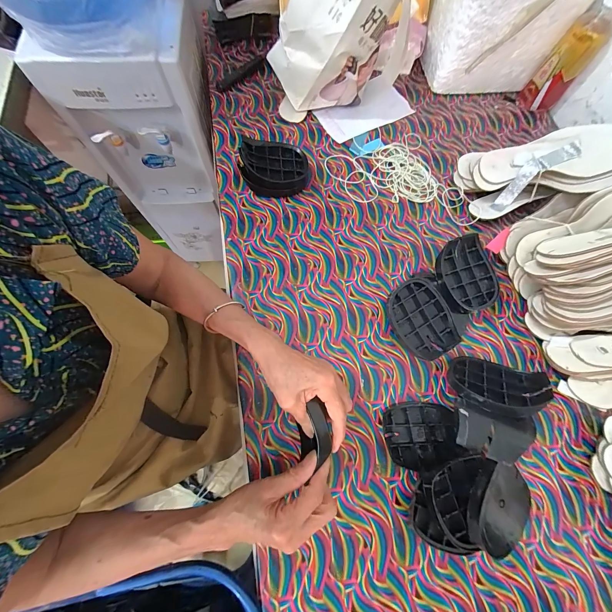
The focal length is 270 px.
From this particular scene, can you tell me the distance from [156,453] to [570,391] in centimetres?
63.8

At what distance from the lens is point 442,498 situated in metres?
0.35

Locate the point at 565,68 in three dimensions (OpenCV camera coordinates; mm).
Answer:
(533, -487, 559)

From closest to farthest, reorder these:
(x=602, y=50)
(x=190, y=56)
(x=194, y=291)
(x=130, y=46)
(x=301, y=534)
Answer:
(x=301, y=534)
(x=194, y=291)
(x=130, y=46)
(x=602, y=50)
(x=190, y=56)

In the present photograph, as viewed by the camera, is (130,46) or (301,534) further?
(130,46)

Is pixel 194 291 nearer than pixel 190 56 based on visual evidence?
Yes

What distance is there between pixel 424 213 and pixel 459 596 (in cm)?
57.2

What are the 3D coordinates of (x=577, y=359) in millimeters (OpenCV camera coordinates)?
(406, 80, 407)

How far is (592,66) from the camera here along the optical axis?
0.56 metres

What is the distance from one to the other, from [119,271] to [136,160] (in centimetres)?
60.3

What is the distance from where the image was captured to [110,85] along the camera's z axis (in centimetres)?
52.9

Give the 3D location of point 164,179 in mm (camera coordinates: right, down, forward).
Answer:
(-418, -373, 805)

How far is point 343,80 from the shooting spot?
545 mm

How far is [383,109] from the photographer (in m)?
0.61

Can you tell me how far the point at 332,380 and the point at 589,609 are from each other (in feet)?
1.47

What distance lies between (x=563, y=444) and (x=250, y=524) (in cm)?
45.3

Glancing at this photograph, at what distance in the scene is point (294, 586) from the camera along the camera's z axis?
0.34 metres

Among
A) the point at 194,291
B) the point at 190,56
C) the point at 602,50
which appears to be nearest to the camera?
the point at 194,291

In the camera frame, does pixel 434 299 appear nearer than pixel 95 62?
Yes

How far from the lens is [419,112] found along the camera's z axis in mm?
617

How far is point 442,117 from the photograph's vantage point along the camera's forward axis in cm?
61.7

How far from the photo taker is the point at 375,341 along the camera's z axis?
0.44 metres

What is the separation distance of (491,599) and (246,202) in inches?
26.91
